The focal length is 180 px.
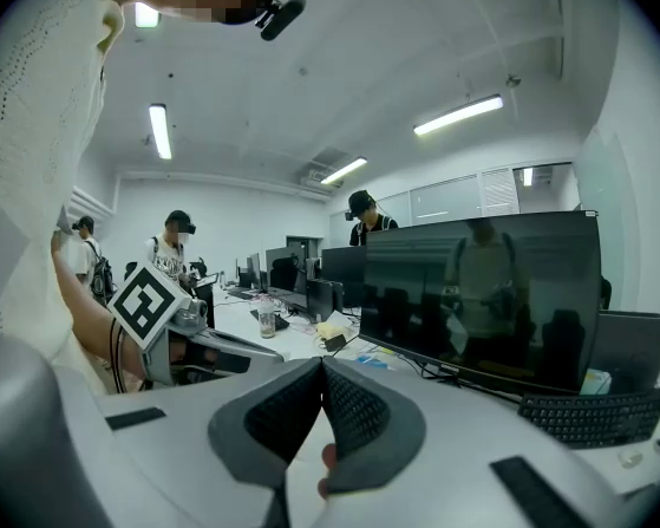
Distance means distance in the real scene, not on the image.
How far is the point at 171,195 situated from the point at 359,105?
12.426 ft

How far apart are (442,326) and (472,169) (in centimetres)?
288.4

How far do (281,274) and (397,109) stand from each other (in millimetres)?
3173

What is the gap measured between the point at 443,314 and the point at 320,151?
147.52 inches

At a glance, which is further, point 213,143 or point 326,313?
point 213,143

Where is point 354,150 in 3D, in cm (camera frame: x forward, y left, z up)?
(349.6, -54.9, 247.0)

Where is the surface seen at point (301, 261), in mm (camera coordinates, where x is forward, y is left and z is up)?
(971, 156, 13)

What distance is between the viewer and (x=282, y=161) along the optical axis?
11.898 ft

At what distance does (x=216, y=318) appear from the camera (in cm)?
102.3

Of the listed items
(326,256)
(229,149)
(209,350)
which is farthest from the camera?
(229,149)

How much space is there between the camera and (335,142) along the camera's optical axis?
3200mm

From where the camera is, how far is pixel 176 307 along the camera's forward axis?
13.0 cm

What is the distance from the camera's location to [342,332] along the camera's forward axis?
77.2 centimetres

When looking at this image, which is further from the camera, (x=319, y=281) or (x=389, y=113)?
(x=389, y=113)

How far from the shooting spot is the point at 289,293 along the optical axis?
43.12 inches

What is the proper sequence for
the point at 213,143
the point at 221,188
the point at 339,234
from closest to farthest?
the point at 213,143 → the point at 221,188 → the point at 339,234

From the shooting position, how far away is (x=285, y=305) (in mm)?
1341

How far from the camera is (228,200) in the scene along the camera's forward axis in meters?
3.37

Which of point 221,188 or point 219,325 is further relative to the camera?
point 221,188

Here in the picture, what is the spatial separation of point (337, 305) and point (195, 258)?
11.367 feet

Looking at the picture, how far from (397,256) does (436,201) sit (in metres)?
2.71

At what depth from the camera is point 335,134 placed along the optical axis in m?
2.76

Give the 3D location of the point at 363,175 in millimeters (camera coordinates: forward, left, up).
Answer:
(3662, -731, 1948)
